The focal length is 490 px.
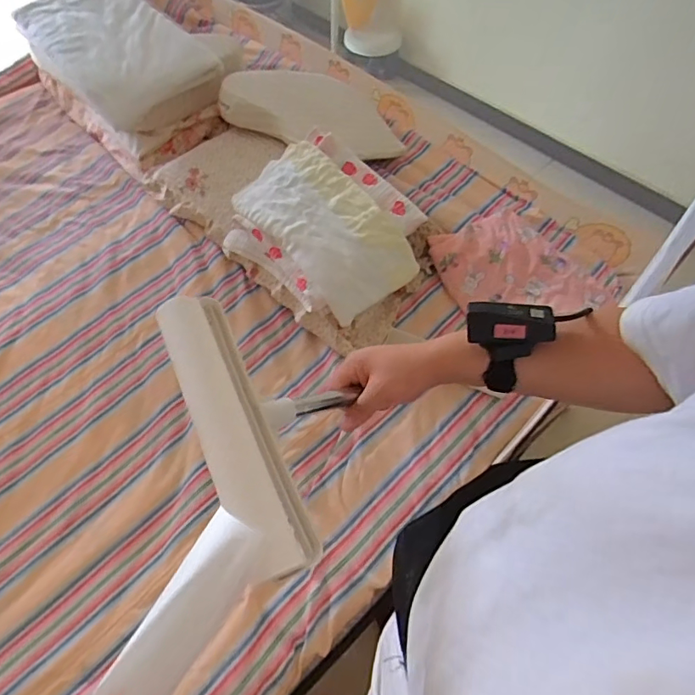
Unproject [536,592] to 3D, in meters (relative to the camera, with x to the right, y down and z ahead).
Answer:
(0.108, 0.142, 0.310)

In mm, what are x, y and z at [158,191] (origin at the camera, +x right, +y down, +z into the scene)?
(-499, -413, 1226)

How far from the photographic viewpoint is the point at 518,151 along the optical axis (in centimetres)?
245.8

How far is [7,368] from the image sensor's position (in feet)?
3.182

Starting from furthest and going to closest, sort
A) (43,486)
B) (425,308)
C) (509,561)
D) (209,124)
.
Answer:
1. (209,124)
2. (425,308)
3. (43,486)
4. (509,561)

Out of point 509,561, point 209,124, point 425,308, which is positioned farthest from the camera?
point 209,124

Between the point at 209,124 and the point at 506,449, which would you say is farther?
the point at 209,124

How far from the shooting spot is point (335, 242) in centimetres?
99.7

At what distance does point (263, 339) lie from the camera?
1.058 meters

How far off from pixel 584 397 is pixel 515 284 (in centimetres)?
69.4

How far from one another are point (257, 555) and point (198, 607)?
0.049m

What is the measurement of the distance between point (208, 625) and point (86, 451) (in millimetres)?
739

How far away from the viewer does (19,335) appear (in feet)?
3.277

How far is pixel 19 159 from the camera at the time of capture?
127.5 cm

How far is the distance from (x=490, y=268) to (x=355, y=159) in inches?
15.98

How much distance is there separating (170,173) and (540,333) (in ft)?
3.546

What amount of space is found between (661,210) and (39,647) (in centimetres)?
258.7

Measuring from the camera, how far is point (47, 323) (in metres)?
0.999

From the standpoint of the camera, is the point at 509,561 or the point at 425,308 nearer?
the point at 509,561

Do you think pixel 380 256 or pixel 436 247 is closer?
pixel 380 256

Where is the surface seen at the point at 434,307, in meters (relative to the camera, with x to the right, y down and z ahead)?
(0.187, -0.091, 1.114)

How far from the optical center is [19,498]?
34.33 inches

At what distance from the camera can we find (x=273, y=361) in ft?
3.417
